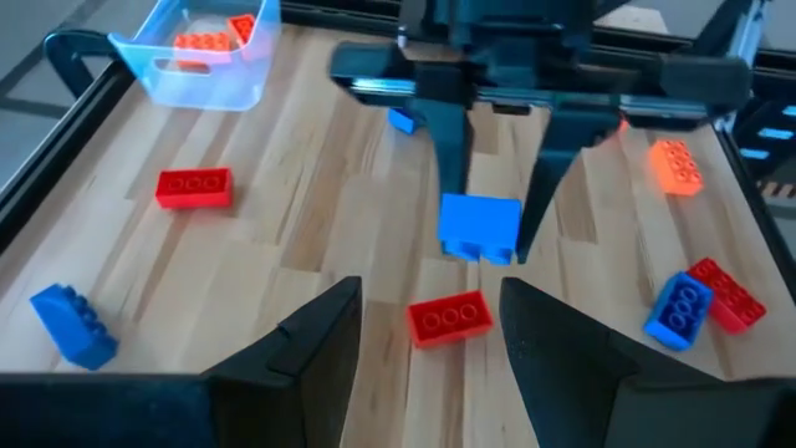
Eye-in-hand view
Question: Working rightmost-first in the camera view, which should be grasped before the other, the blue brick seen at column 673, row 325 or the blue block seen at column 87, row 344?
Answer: The blue brick.

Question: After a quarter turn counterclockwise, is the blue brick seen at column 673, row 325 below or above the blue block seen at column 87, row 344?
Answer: Above.

